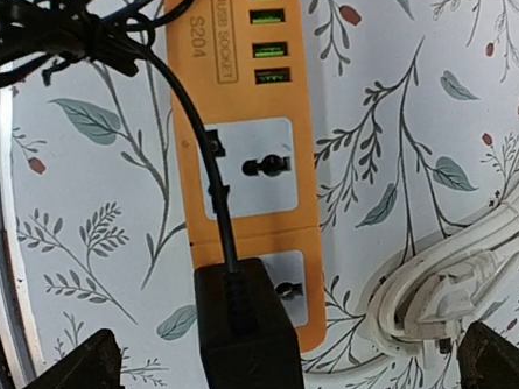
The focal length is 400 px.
1. Scrolling through this picture from its upper end, which of the orange power strip or the black plug do you come across first?
The orange power strip.
2. Trimming the image upward from its lower edge, which of the black plug or the orange power strip is the last to be trimmed off?
The orange power strip.
